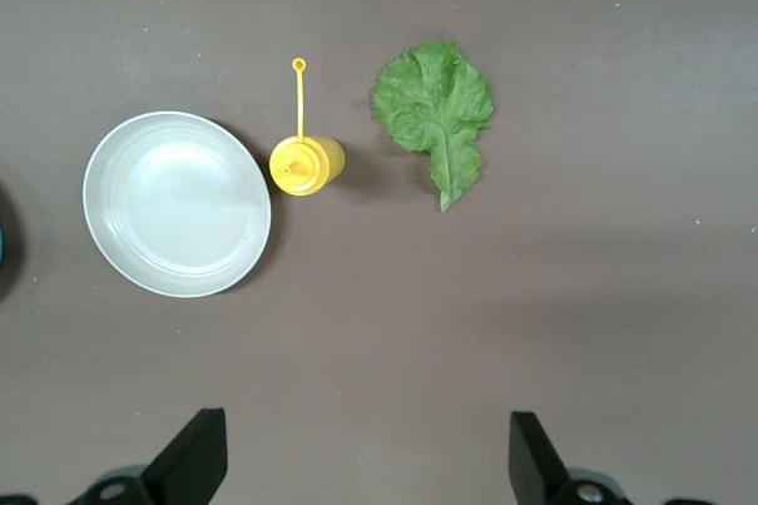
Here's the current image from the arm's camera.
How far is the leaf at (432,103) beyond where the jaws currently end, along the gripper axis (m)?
Approx. 0.355 metres

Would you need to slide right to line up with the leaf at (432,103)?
Yes

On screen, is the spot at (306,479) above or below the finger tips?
Below

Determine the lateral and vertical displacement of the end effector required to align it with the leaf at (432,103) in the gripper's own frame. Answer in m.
0.044 metres right, 0.166 metres up

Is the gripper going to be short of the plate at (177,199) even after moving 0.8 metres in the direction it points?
No

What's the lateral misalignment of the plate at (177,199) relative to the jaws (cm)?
23.3 centimetres left

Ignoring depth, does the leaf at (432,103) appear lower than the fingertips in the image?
No

